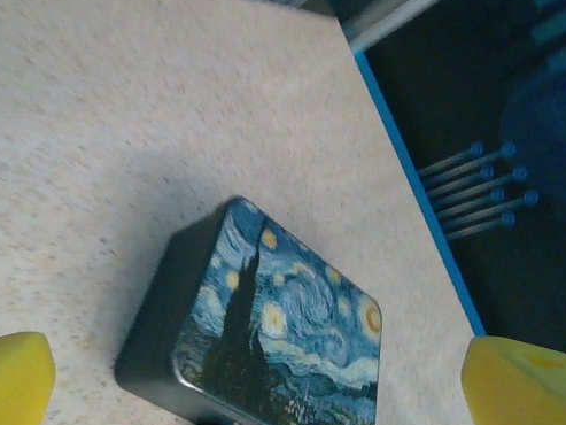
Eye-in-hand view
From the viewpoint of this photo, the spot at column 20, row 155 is 278 mm away.
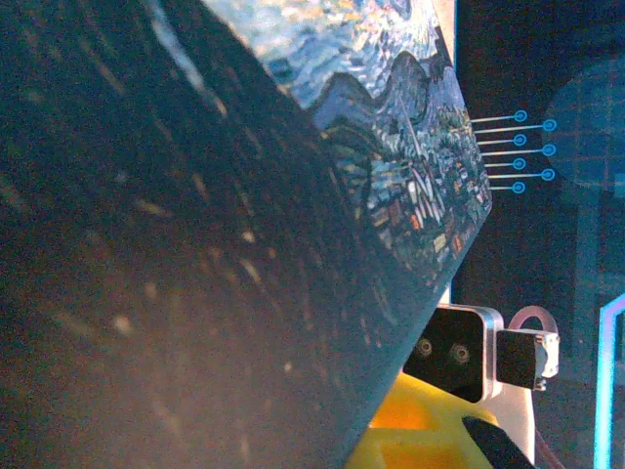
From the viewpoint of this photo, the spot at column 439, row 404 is 66 mm away.
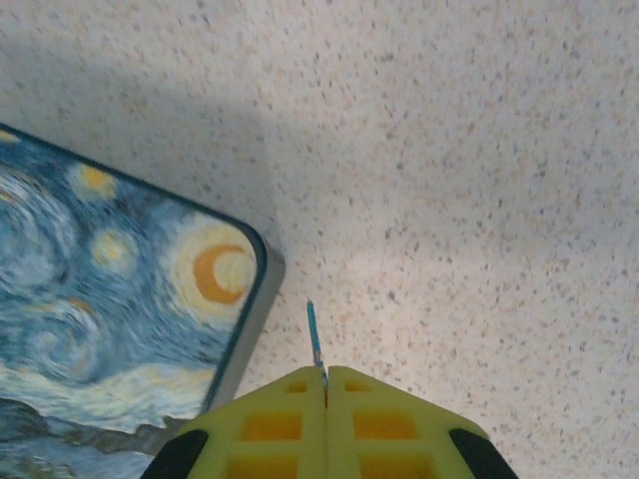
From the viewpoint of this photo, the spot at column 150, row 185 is 131 mm away.
